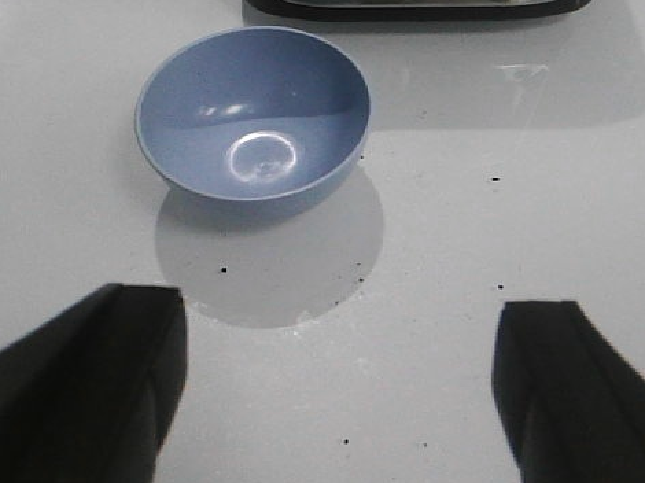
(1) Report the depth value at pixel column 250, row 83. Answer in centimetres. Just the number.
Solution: 43.4
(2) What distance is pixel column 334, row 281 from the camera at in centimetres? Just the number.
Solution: 38.3
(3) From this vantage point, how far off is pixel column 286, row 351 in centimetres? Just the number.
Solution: 36.2
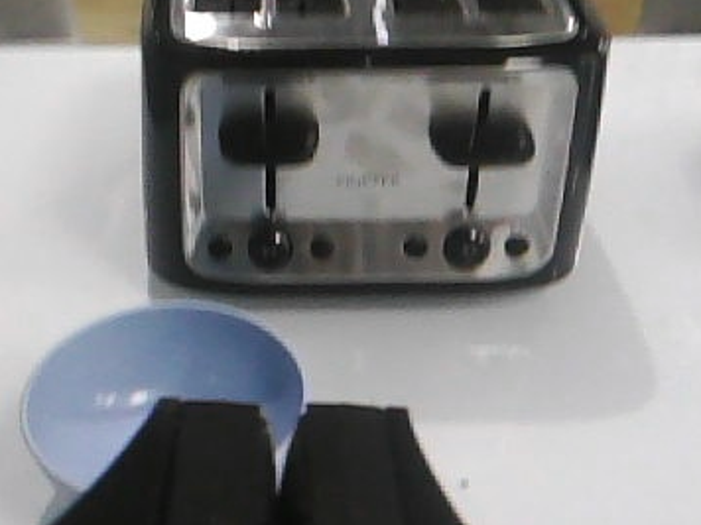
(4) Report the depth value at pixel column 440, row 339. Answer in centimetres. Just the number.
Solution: 58.0
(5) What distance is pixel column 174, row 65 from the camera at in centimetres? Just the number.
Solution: 49.8
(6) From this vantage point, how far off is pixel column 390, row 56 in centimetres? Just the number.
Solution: 50.1
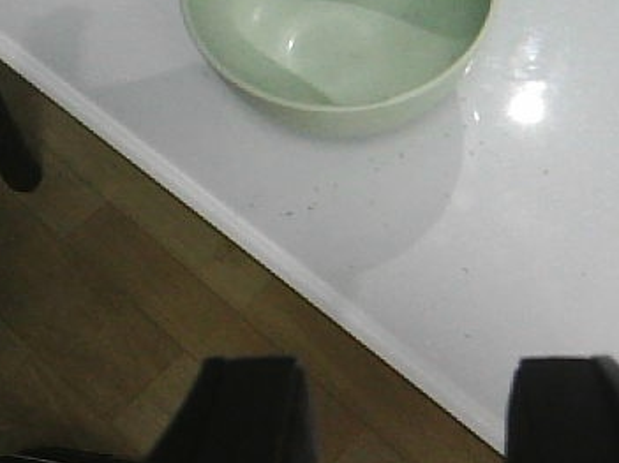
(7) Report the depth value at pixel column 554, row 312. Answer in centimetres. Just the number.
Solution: 35.7
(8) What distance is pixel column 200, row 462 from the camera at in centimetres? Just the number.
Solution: 9.0
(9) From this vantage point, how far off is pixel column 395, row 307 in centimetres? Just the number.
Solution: 36.4
